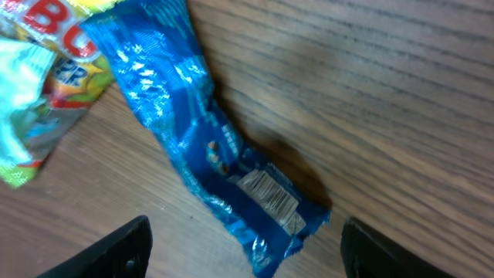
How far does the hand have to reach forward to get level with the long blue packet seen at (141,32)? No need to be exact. About 7cm along the axis.
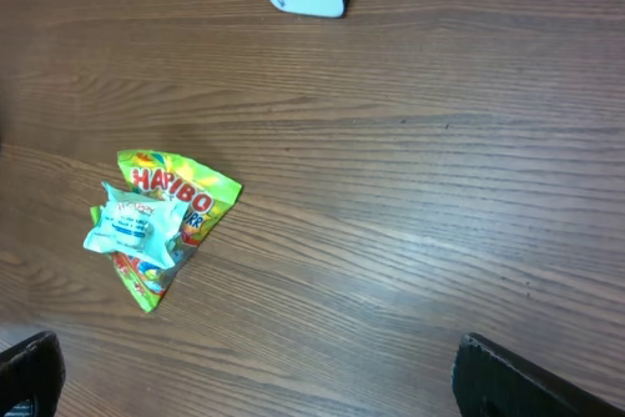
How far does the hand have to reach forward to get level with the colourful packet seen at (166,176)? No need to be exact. About 35cm along the axis.
